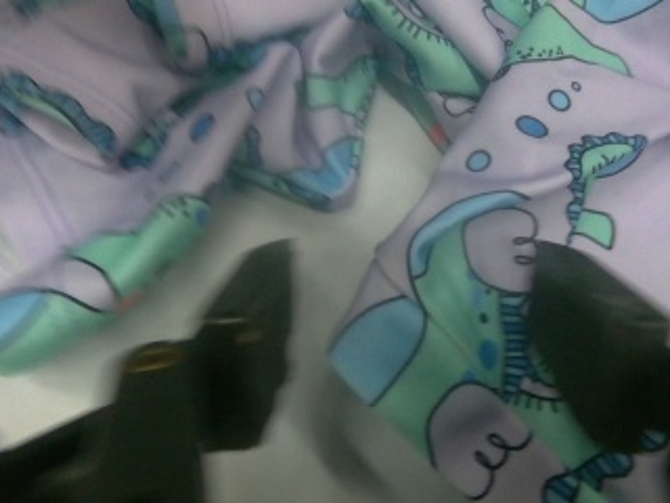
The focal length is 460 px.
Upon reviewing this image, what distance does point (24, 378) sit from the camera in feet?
0.353

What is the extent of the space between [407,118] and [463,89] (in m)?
0.028

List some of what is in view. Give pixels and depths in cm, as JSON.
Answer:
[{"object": "garment", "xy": [601, 137], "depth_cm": 11.0}]

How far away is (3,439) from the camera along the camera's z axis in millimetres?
102

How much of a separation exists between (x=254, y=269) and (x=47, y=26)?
3.38 inches

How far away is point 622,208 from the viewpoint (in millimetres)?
114

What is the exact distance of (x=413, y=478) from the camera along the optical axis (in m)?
0.109

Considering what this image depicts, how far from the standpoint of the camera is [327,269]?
0.131m

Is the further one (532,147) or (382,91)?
(382,91)

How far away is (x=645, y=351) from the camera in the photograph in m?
0.063

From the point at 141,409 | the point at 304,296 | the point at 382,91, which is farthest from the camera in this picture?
the point at 382,91

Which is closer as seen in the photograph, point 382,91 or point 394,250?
point 394,250

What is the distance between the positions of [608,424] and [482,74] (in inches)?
4.10

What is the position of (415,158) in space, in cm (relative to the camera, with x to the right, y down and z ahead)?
(2.7, -3.2, 15.3)

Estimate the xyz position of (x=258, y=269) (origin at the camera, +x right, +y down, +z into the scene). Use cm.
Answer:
(-1.4, 0.3, 8.4)

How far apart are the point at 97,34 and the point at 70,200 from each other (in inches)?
1.69

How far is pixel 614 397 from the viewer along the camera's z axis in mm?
66

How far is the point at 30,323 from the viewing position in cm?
9.9
